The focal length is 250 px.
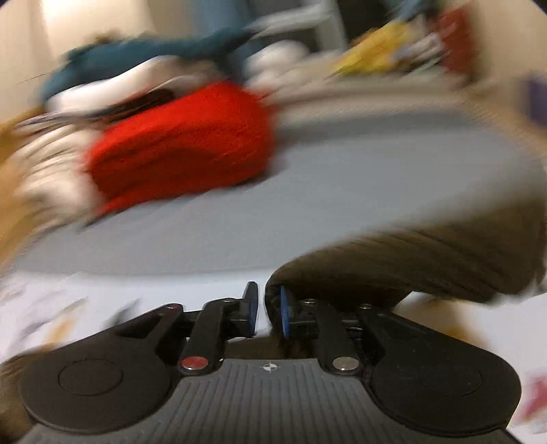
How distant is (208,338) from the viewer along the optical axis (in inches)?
2.71

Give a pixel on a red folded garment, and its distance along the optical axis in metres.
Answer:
(184, 146), 0.518 metres

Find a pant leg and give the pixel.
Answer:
(427, 263)

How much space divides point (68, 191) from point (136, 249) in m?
0.44

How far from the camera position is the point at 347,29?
1319 millimetres

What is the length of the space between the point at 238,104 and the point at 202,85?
156 mm

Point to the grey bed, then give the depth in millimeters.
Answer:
[307, 191], 507 millimeters

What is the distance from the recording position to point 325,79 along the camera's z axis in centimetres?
105.8

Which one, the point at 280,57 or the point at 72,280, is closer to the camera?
the point at 72,280

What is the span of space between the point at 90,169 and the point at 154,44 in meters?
0.43

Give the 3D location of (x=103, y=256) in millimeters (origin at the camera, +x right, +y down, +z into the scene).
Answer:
(-404, 64, 526)

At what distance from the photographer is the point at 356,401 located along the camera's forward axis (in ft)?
0.14

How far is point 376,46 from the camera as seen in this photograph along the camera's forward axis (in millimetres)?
868

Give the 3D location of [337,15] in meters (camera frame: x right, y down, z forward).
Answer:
(0.463, -1.484, 1.266)

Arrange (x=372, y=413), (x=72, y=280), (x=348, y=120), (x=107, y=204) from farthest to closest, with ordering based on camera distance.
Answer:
(x=348, y=120) > (x=107, y=204) > (x=72, y=280) > (x=372, y=413)

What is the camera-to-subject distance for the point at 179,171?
0.58 metres

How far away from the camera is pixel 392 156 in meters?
0.54

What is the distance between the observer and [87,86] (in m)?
0.61

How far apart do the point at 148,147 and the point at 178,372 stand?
577 mm

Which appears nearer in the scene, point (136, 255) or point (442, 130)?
point (136, 255)
